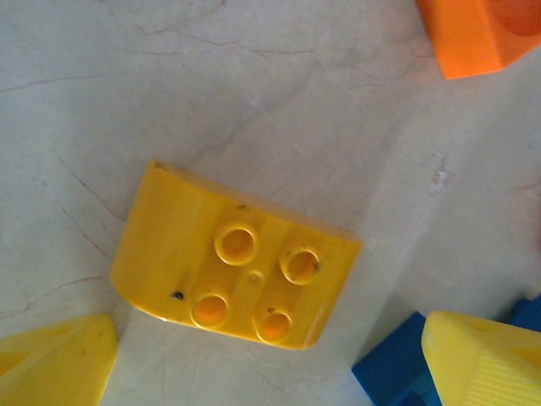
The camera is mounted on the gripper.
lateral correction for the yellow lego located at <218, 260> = Left
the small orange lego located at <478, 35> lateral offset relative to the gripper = Right by 0.051 m
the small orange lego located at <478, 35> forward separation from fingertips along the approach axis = 0.021 m
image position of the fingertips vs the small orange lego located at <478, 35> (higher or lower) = Lower
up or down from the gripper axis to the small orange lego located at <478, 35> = Up
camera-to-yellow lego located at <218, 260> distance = 0.073 m
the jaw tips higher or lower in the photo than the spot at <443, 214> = Lower
